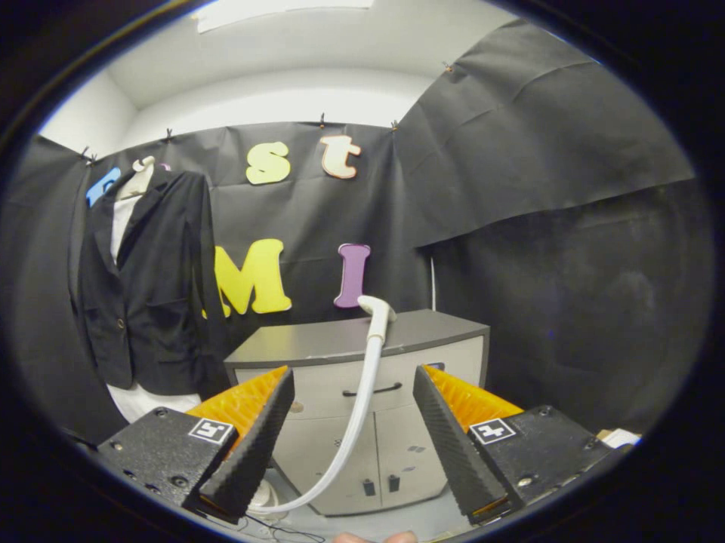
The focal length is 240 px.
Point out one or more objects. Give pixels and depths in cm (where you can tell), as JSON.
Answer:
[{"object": "low grey cabinet", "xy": [390, 452], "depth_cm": 39.8}, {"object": "dark jacket", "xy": [152, 286], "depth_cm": 38.2}, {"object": "white shirt", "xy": [123, 219]}]

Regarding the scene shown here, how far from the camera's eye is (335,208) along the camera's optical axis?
3.224 ft

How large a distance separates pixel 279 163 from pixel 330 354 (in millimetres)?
924

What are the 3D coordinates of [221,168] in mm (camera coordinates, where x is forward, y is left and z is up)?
(836, 610, 518)

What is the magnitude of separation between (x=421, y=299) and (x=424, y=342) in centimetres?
58.4

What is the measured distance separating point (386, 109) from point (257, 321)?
1365 mm

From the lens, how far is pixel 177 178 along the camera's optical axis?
452mm

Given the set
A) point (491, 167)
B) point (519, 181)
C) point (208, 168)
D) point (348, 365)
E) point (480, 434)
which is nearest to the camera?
point (480, 434)

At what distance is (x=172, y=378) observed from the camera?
34.4 centimetres

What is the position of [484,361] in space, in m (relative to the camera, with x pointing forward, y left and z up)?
(0.441, -0.263, -0.221)

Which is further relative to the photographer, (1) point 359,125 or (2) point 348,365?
(1) point 359,125

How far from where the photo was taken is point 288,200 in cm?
94.0

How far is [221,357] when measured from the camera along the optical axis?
17.33 inches

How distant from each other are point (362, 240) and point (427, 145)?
1.765 feet

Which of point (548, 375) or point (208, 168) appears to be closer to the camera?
point (548, 375)

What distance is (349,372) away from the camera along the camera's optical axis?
401mm

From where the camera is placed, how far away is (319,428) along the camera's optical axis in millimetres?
382

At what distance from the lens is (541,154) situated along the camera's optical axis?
1.312 feet
